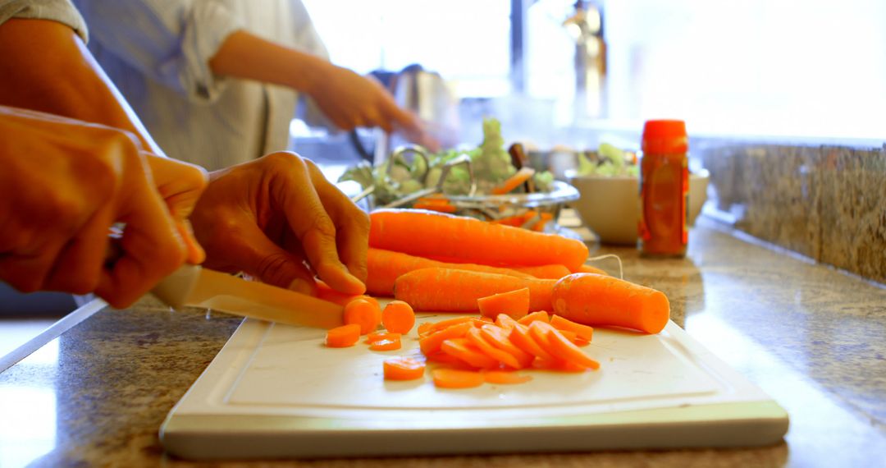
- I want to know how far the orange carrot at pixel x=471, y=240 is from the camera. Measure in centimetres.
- 89 centimetres
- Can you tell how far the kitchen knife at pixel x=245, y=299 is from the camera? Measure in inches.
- 29 inches
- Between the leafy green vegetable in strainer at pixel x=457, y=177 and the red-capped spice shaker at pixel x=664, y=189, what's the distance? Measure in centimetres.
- 23 centimetres
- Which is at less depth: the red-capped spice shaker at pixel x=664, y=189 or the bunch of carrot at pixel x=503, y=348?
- The bunch of carrot
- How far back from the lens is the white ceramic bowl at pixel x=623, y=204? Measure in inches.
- 44 inches
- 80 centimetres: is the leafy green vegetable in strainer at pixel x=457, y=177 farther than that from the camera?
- Yes
